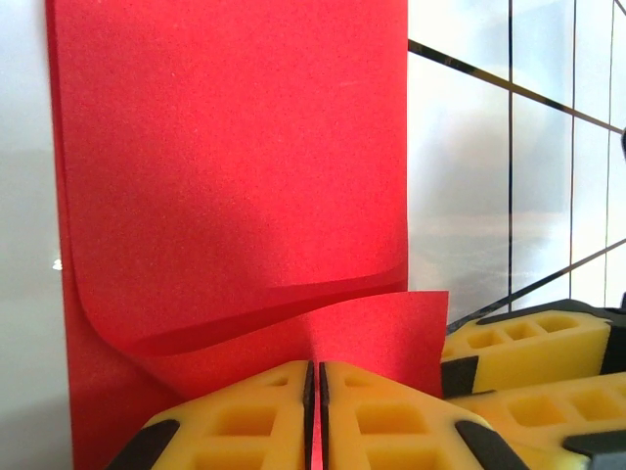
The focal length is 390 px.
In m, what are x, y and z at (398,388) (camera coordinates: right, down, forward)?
(0.017, 0.029, 0.075)

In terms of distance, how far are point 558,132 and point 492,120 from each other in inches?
3.54

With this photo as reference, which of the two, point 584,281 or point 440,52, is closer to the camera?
point 440,52

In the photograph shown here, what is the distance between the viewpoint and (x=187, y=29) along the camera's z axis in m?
0.074

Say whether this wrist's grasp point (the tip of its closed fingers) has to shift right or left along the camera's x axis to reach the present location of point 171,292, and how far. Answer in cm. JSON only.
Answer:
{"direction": "left", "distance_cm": 2.8}

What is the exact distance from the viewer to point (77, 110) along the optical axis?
0.063 metres

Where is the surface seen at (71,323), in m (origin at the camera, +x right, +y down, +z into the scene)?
(-0.040, 0.014, 0.064)

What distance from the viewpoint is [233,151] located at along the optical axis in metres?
0.081

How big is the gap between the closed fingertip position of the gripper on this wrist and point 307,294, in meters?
0.020

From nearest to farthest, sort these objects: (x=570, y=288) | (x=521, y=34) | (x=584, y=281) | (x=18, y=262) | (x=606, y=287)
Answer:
(x=18, y=262) < (x=521, y=34) < (x=570, y=288) < (x=584, y=281) < (x=606, y=287)

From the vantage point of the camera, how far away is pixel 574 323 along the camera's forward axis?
0.402 feet

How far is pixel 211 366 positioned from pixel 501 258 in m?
0.148

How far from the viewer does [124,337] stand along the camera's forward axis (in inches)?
2.71

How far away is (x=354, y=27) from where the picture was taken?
0.105m

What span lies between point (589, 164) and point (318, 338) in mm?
277

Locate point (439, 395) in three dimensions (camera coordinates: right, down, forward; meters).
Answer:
(0.041, 0.050, 0.122)

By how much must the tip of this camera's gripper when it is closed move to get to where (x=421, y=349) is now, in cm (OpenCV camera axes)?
(3.2, 0.0, 2.3)

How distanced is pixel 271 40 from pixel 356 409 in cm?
7.9

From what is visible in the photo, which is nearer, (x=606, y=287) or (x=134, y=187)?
(x=134, y=187)

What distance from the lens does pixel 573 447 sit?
0.254 feet

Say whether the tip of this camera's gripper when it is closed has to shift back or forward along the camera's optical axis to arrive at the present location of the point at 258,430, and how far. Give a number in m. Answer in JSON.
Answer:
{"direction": "back", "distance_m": 0.023}

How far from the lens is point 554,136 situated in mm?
222

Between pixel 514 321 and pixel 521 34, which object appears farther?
pixel 521 34

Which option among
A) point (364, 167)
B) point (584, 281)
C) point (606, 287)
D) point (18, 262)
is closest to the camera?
point (18, 262)

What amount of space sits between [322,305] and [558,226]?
0.201 m

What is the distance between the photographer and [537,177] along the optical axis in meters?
0.206
